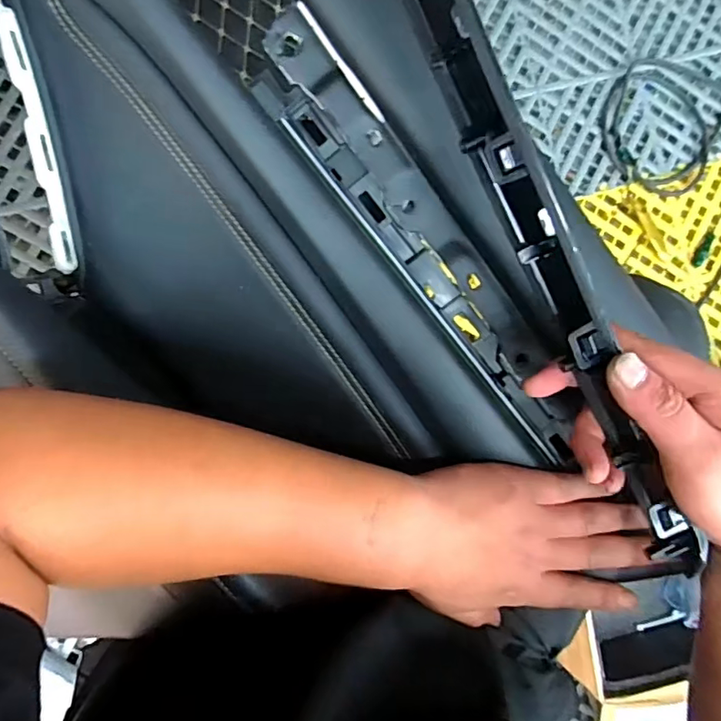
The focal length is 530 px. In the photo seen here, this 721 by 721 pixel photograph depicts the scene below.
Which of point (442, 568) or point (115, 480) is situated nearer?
point (115, 480)

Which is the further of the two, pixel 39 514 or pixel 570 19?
pixel 570 19

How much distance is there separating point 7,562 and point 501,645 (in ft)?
1.298

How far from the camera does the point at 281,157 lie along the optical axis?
33.6 cm

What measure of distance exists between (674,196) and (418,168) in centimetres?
87.8

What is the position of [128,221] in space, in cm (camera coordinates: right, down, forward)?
(-16.5, -9.8, 36.7)

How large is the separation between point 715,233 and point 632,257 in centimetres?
17.9

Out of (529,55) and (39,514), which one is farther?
(529,55)

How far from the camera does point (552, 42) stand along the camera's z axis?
3.157 feet

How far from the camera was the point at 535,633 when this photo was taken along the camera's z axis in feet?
1.564

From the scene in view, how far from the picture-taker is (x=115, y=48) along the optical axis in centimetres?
32.9

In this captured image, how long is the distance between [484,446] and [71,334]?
27.6 cm

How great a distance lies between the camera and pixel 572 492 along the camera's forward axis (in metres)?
0.352

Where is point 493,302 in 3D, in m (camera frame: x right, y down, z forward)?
(0.088, -0.039, 0.357)

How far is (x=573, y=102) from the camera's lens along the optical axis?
97.0 centimetres

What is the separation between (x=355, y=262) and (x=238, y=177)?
0.094m

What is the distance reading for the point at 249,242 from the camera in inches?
13.94

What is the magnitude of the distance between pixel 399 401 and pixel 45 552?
0.230 m

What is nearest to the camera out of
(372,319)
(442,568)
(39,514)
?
(39,514)

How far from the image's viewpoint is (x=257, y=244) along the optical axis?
35.4cm

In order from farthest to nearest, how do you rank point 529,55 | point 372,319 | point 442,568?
point 529,55, point 372,319, point 442,568

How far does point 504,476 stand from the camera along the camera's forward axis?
0.344 meters

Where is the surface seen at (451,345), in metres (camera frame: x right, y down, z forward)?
(0.060, -0.010, 0.361)
